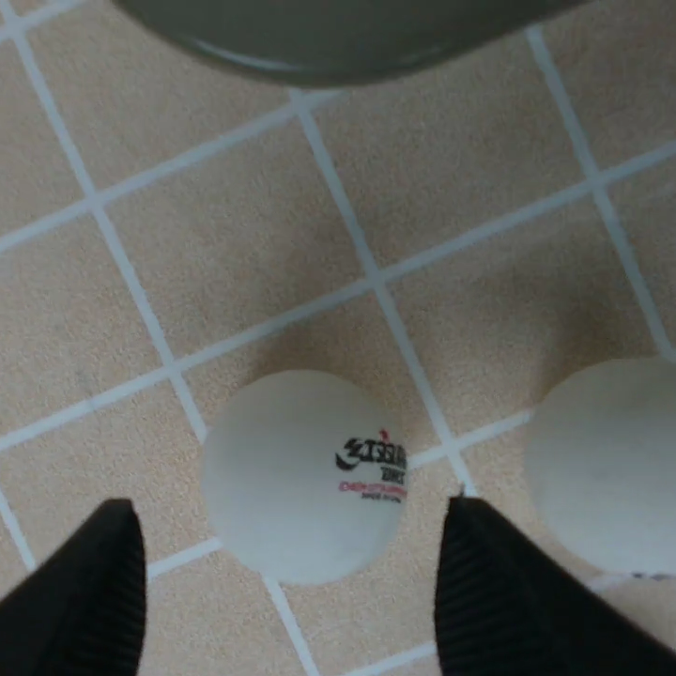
Input: would the ball seen at (303,453) be more than 5 centimetres across
(yes/no)
Output: No
